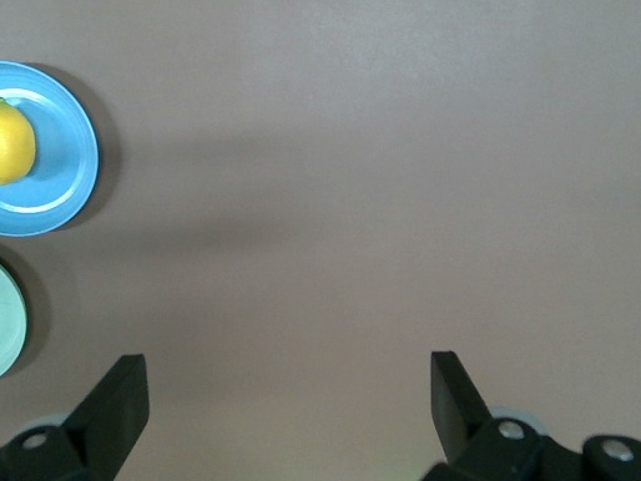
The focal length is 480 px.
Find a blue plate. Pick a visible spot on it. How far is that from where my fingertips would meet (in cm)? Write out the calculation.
Where the fingertips would meet: pixel (290, 359), depth ≈ 16.4 cm
Blue plate: pixel (33, 206), depth ≈ 56.6 cm
Forward = object depth - fingertip depth = 56.6 - 16.4 = 40.2 cm
Right of the fingertips ≈ -33.1 cm
Down from the fingertips ≈ -3.3 cm
Total distance = √(forward² + right² + down²) = √(40.2² + (-33.1)² + (-3.3)²) = 52.2 cm
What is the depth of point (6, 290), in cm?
58.1
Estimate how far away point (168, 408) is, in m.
0.629
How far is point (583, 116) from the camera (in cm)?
56.5
